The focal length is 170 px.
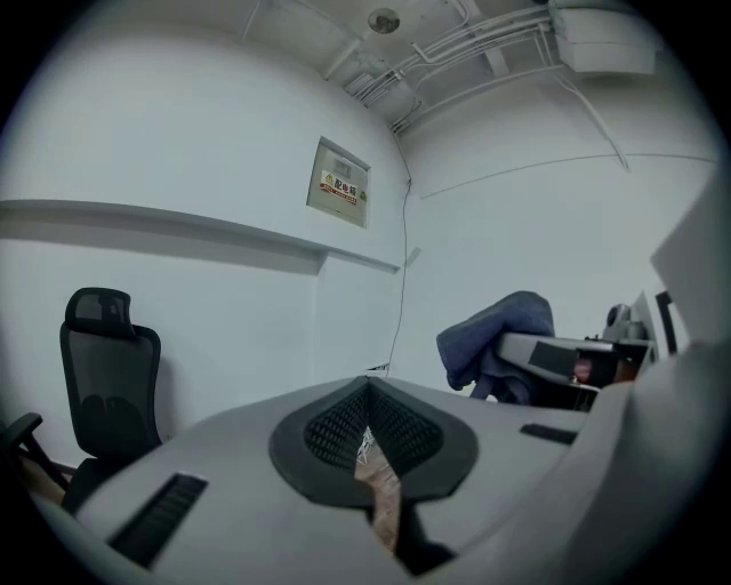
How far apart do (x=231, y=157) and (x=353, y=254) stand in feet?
2.843

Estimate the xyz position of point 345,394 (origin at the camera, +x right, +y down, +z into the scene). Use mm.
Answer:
(-11, 55, 84)

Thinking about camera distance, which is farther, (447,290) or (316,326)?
(447,290)

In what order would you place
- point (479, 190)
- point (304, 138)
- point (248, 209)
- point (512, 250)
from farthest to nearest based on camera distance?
1. point (479, 190)
2. point (512, 250)
3. point (304, 138)
4. point (248, 209)

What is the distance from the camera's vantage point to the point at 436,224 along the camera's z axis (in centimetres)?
131.2

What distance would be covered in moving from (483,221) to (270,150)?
56.26 inches

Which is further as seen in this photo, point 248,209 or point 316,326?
point 316,326

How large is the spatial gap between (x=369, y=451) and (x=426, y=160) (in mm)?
2553

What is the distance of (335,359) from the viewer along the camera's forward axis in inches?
41.78

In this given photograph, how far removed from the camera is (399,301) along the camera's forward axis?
4.852ft

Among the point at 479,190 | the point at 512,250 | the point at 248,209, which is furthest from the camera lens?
the point at 479,190

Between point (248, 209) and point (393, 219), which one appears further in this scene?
point (393, 219)

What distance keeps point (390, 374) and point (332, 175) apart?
65.63 inches

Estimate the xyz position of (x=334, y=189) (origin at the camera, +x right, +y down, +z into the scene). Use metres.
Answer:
(-0.208, -0.680, 1.031)

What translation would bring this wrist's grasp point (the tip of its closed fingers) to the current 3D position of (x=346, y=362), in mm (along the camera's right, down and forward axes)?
(-137, 428, 1005)

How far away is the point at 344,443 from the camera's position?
0.077m

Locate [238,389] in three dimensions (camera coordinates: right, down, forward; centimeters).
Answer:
(-68.3, 52.2, 72.8)

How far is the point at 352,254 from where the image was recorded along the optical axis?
1.094m

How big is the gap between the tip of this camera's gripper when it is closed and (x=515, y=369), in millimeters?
124

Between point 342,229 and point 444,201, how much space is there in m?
0.918

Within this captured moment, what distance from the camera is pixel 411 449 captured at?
6.4 cm

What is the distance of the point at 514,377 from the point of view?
116mm

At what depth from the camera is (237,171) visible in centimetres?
59.7

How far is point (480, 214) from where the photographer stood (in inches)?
42.19

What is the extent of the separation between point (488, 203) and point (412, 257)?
0.730m

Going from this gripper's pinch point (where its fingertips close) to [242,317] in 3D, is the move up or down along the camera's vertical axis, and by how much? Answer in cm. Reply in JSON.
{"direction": "down", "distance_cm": 7.8}

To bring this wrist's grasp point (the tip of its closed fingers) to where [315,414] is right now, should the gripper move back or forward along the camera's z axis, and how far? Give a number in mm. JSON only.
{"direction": "back", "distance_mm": 46}
